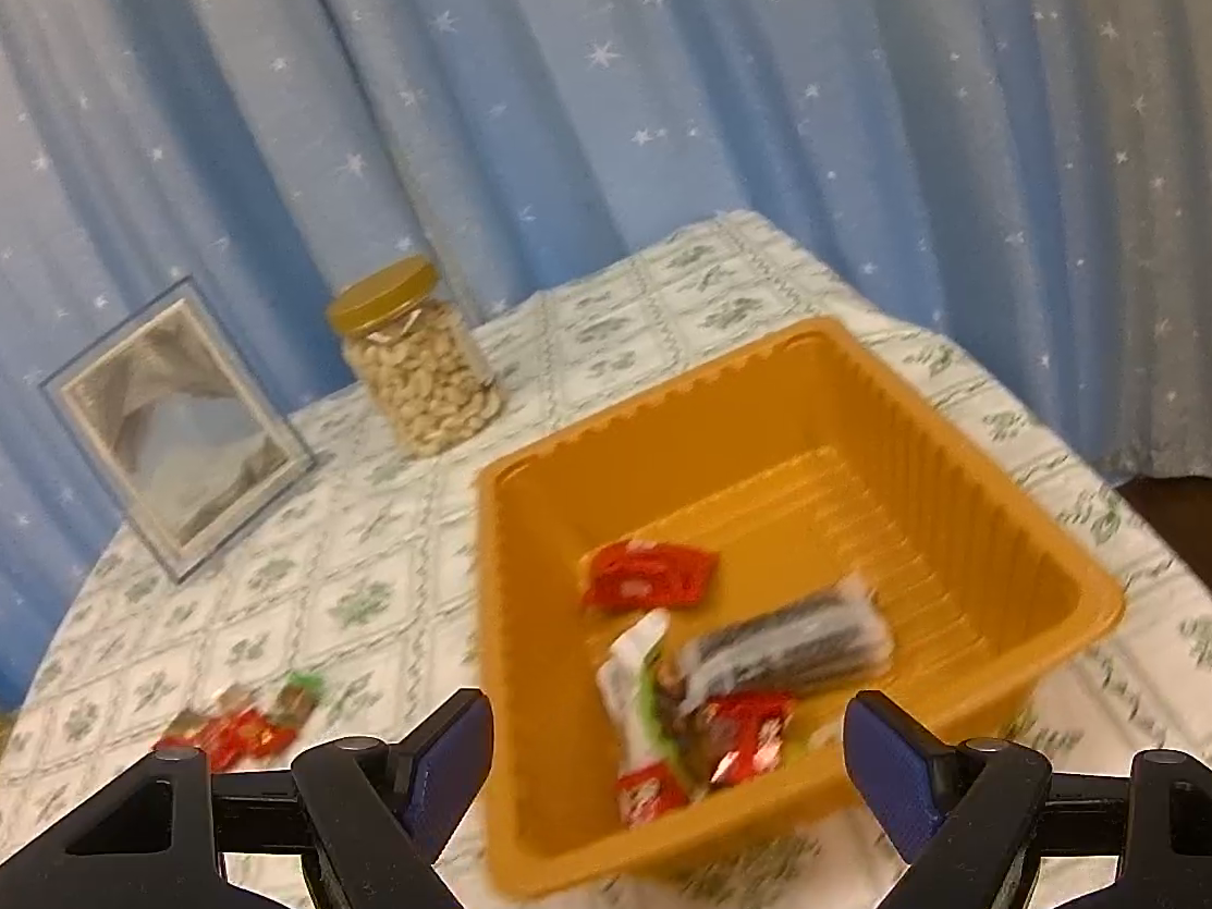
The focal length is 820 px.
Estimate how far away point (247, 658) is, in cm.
50.2
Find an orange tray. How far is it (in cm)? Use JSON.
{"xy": [1031, 542], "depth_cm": 25.4}
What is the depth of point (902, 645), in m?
0.324
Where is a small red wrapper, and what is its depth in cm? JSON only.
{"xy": [748, 727], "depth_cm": 29.6}
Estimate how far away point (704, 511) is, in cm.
44.5
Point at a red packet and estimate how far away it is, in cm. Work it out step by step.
Pixel: (647, 575)
Opposite edges: (585, 578), (714, 578)
Apparent span = 714 - 585 = 129 px
Actual span ≈ 6.3 cm
Depth = focal length × actual span / apparent span = 820 × 6.3 / 129 = 40.0 cm
